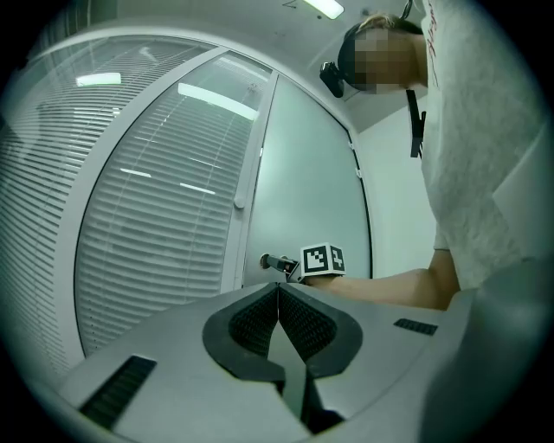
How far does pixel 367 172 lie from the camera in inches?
40.01

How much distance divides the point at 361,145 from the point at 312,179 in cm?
116.4

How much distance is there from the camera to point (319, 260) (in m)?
0.254

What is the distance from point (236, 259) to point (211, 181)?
221mm

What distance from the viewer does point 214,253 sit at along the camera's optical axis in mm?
297

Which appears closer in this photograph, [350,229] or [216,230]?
[216,230]

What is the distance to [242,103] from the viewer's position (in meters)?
0.446

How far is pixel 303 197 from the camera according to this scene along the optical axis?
1.700 feet

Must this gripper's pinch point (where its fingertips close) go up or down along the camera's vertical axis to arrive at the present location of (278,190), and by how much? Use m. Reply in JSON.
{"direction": "up", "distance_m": 0.161}

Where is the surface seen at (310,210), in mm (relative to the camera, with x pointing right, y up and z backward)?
(134, 43, -524)

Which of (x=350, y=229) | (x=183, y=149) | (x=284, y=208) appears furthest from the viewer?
(x=350, y=229)

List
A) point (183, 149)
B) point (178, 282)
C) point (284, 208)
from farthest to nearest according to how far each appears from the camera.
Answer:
point (284, 208)
point (183, 149)
point (178, 282)

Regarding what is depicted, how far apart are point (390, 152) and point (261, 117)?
1.230m

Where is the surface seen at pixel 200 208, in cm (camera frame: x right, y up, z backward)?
(-19.5, 3.1, -30.1)

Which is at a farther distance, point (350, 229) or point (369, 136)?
point (369, 136)

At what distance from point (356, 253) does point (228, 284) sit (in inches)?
26.13

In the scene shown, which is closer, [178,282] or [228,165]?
[178,282]

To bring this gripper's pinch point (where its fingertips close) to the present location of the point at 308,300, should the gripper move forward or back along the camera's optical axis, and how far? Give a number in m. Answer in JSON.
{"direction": "back", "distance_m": 0.034}

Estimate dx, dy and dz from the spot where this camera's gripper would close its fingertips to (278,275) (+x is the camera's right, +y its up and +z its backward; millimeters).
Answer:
(-6, -116, -276)

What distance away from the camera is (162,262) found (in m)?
0.231

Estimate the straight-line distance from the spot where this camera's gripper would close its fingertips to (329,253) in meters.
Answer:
0.170

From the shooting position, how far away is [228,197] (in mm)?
344

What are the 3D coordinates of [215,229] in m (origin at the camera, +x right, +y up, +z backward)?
(-0.158, -0.022, -0.310)

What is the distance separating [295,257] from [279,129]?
56.7cm

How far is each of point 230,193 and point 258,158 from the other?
165 mm

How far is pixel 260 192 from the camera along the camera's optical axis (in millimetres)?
415

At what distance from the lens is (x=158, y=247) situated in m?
0.234
